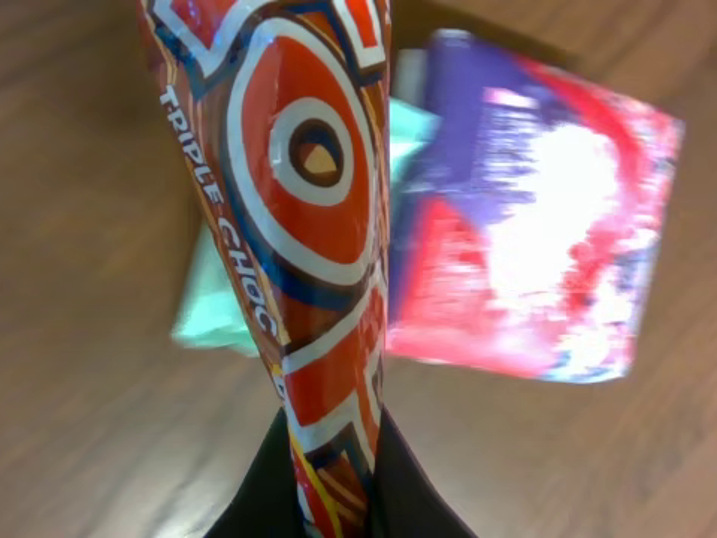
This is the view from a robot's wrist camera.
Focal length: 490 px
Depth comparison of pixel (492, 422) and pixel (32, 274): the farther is pixel (492, 422).
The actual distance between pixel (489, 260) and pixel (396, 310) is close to 0.043 meters.
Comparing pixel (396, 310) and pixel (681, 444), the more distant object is pixel (681, 444).
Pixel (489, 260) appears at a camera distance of 0.193 meters.
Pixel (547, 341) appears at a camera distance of 0.205 meters.
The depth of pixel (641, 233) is 0.219 meters.
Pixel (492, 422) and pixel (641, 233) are 0.122 meters apart.
